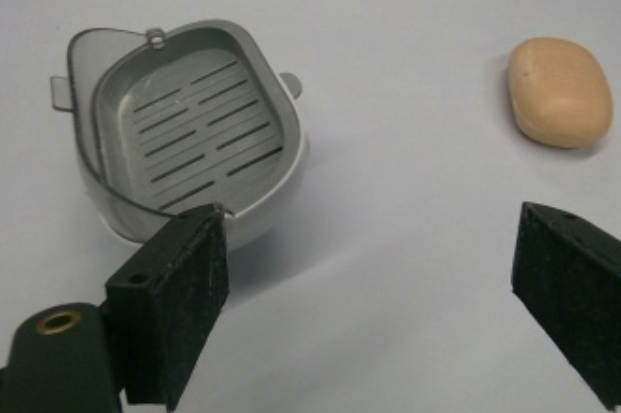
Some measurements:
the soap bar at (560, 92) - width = 2 inches.
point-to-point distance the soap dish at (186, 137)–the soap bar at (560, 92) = 8 inches.
